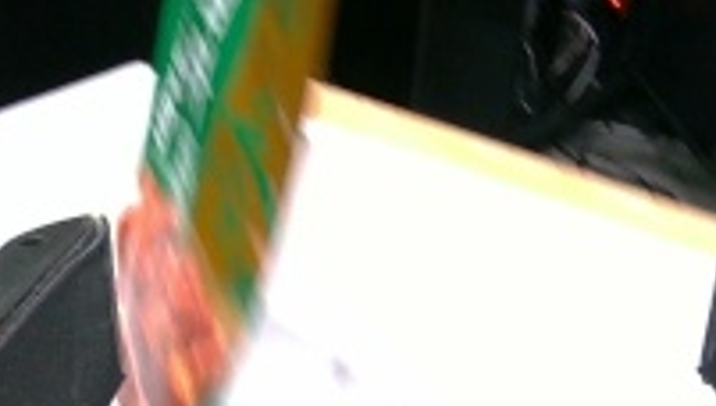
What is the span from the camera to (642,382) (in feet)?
1.066

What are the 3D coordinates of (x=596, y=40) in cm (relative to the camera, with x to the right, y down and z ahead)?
(58.2, -39.5, 191.4)

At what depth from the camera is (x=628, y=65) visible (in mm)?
1998

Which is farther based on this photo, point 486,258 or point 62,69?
point 62,69

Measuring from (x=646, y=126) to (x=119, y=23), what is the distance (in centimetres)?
133.1

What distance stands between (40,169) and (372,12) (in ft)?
3.747

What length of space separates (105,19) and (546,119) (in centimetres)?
103.9

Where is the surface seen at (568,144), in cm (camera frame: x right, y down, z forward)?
(52.9, -14.7, 196.9)

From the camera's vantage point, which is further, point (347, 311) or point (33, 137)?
point (33, 137)

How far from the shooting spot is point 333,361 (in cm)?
33.3

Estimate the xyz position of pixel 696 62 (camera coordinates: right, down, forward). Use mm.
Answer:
(731, -303, 1694)

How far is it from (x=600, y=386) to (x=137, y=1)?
4.251ft

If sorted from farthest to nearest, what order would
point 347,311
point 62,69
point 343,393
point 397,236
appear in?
1. point 62,69
2. point 397,236
3. point 347,311
4. point 343,393

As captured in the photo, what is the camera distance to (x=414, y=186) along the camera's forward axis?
1.526 ft

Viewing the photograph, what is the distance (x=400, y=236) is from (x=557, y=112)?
5.153 ft

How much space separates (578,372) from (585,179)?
19.2cm

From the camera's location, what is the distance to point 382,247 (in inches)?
16.20

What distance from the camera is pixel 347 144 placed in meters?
0.513

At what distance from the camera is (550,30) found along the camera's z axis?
1872 mm

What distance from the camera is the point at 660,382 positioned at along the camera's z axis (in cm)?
32.5

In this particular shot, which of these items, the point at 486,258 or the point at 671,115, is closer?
the point at 486,258

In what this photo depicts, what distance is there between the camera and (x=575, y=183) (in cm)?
49.0

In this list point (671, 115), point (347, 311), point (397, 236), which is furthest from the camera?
point (671, 115)
